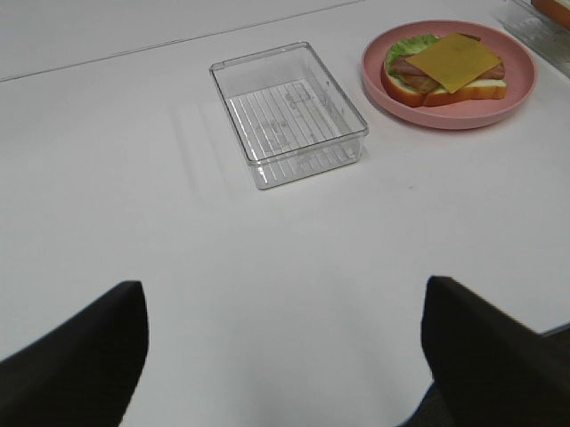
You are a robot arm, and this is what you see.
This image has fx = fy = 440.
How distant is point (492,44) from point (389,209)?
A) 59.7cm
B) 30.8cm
B)
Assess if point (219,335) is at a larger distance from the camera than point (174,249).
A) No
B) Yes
A)
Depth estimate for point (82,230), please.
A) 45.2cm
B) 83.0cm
A)
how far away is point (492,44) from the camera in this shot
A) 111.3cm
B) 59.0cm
B)
